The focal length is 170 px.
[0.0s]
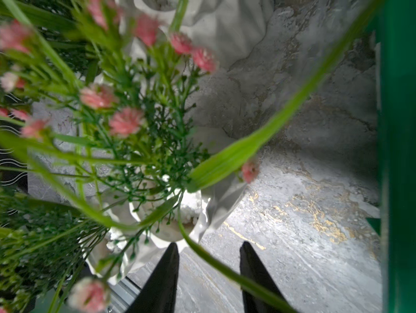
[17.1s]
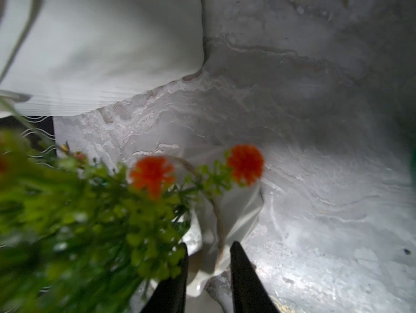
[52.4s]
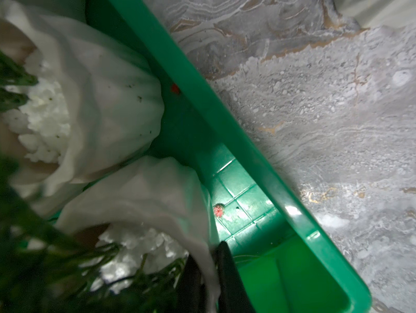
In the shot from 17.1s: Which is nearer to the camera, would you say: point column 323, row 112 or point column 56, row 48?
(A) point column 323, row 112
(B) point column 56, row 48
(B) point column 56, row 48
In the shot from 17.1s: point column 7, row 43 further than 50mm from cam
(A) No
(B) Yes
(B) Yes
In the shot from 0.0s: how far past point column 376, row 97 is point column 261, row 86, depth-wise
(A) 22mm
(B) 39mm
(B) 39mm
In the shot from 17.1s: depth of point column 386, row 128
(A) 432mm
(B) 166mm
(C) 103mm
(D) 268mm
(C) 103mm
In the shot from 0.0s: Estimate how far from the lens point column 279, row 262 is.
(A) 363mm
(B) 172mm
(B) 172mm
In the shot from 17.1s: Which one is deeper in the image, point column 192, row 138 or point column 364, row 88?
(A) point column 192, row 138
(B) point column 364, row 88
(A) point column 192, row 138
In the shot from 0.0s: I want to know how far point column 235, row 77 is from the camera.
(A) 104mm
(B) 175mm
(B) 175mm
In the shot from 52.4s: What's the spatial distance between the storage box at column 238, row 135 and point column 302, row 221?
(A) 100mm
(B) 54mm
(B) 54mm
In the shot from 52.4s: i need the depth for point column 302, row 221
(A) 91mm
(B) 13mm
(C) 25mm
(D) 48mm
(A) 91mm
